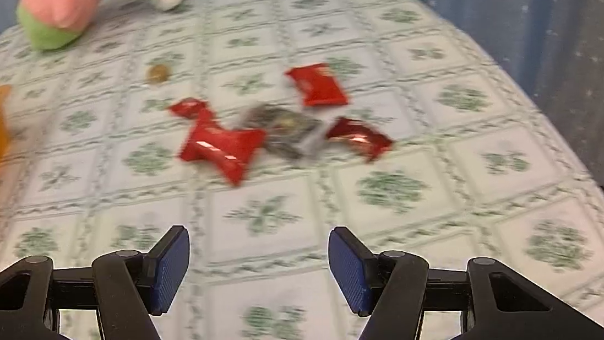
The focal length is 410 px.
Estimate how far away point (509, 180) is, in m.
0.282
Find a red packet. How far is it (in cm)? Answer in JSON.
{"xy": [365, 139], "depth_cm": 33.0}
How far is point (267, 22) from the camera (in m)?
0.543
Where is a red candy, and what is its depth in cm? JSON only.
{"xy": [316, 82], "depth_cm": 39.5}
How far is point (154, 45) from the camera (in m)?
0.554
